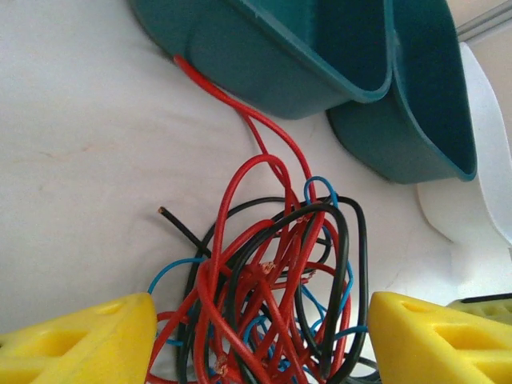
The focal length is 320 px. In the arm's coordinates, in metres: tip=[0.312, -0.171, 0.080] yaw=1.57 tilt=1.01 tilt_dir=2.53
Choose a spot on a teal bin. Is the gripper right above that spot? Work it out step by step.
Teal bin: pixel (296, 59)
Going straight down, the gripper lands at: (185, 305)
Offset right in the image ≈ 0.024 m
Offset up in the image ≈ 0.106 m
Image right, in the arm's axes = (cos(yaw), sin(yaw)) = (cos(1.57), sin(1.57)) = (0.001, 1.000)
Image up, in the arm's axes = (-sin(yaw), cos(yaw)) = (-1.000, 0.001)
Move = offset right * image right + offset up * image up = 0.024 * (0.001, 1.000) + 0.106 * (-1.000, 0.001) = (-0.106, 0.024) m
Goal = tip + move = (0.312, -0.171) + (-0.106, 0.024) = (0.206, -0.147) m
Distance to move = sqrt((-0.106)^2 + 0.024^2) = 0.109 m
Lined up (within 0.02 m)? 0.109 >= 0.02, so no
